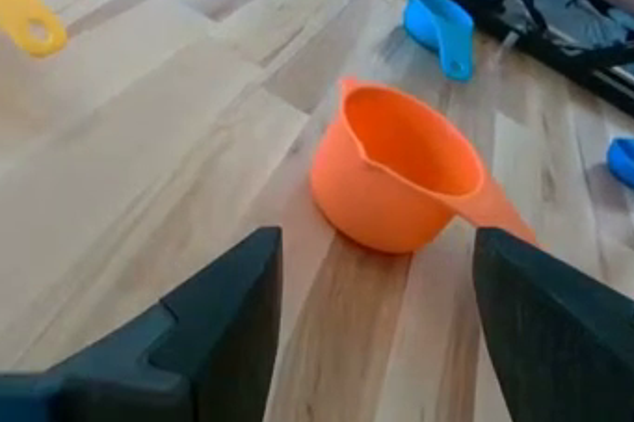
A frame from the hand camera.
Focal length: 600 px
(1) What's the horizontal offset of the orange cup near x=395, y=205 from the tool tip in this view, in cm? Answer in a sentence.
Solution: To line the gripper up with the orange cup near x=395, y=205, it needs to move 2.0 cm right.
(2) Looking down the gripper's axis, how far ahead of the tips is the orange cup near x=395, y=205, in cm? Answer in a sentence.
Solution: Along the tool axis, the orange cup near x=395, y=205 sits beyond the tool tip by 16.7 cm.
